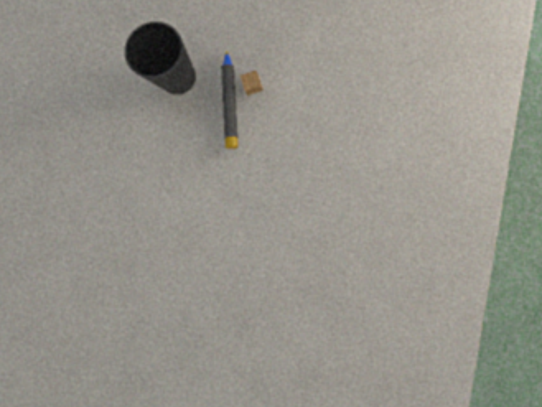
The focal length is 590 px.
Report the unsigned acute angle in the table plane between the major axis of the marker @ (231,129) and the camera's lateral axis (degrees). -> 86
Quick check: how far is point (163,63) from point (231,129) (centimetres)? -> 14
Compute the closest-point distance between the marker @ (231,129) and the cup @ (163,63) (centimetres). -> 4
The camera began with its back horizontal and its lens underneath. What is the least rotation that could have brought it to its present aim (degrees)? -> 9
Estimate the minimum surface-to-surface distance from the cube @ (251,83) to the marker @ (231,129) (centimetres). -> 1
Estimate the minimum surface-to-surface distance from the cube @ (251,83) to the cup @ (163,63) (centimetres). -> 6
